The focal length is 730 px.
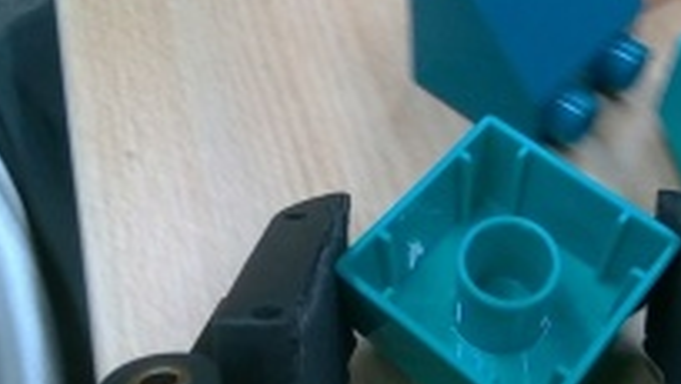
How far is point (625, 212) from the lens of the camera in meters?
0.078

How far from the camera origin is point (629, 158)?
0.124 metres

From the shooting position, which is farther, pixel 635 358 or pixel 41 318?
pixel 41 318

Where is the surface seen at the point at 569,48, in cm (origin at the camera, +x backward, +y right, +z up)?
(-11.6, 3.8, 2.4)

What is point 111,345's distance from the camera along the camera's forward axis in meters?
0.118

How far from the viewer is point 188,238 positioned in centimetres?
12.7

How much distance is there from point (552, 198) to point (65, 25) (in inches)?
4.55

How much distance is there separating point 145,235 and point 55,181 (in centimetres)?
10.3

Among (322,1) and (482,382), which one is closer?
(482,382)

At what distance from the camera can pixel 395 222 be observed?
0.271ft

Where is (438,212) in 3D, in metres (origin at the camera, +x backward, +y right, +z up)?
(-0.087, 0.012, -0.002)

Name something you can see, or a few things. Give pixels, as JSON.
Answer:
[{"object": "teal brick", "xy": [502, 282]}]

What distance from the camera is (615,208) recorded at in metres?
0.079

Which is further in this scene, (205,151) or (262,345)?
(205,151)

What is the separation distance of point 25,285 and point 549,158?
0.142 meters

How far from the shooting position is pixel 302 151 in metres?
0.134

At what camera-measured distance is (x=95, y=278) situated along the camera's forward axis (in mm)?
125

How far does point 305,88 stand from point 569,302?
7.4cm
